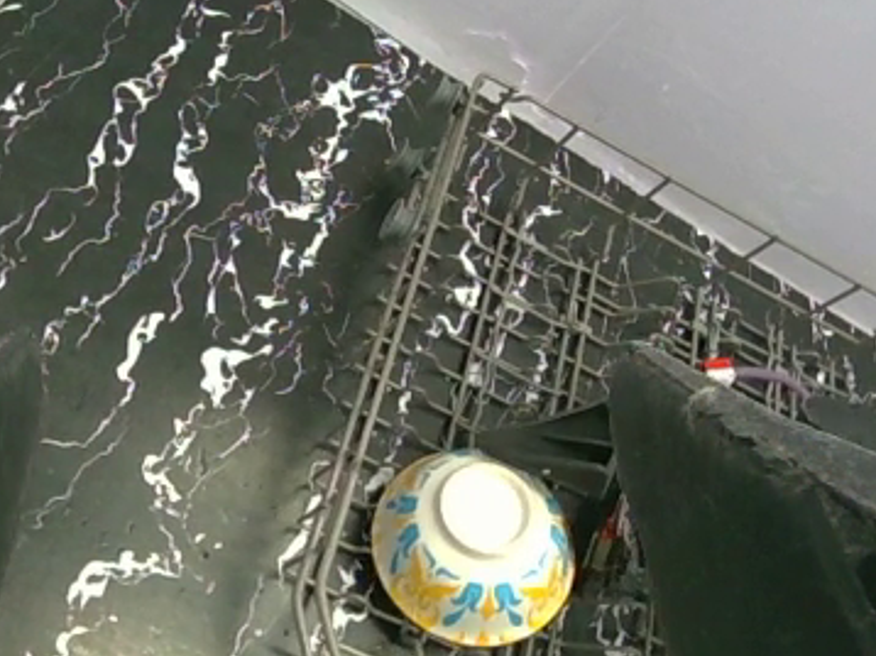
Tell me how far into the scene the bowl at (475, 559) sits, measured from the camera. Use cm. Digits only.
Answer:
53.9
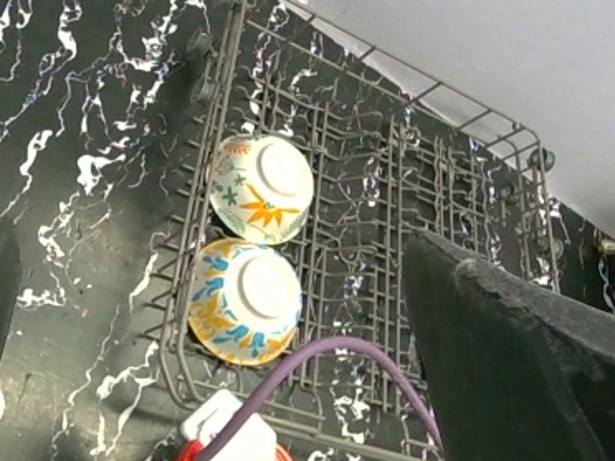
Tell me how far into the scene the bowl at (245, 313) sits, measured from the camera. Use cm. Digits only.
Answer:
55.9
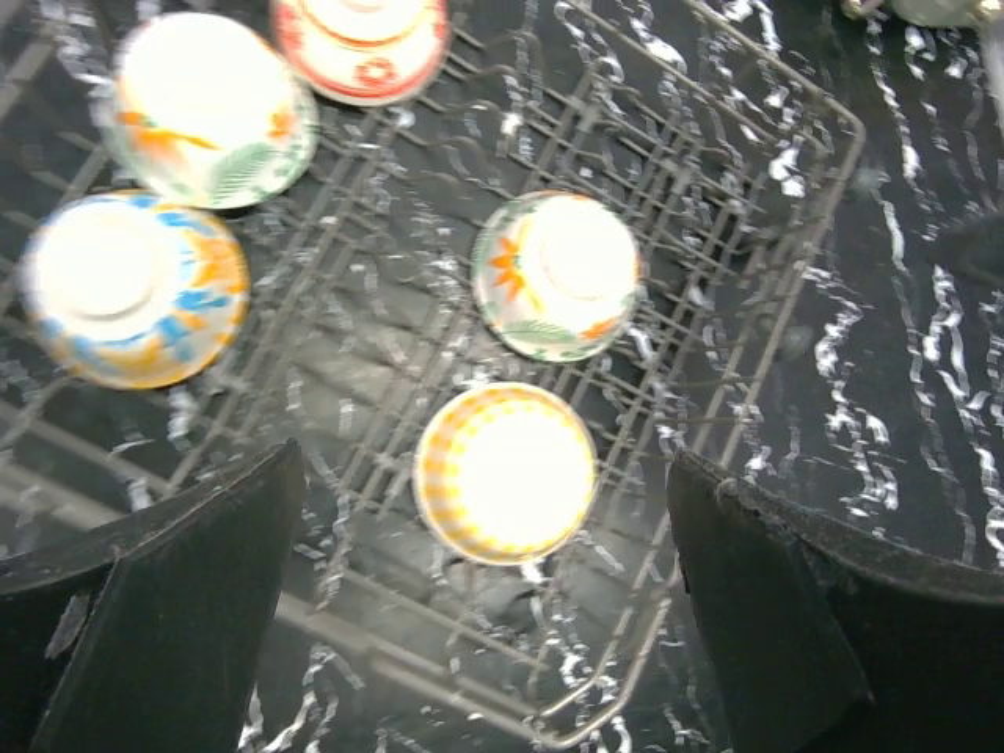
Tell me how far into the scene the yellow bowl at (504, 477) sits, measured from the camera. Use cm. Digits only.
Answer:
35.9
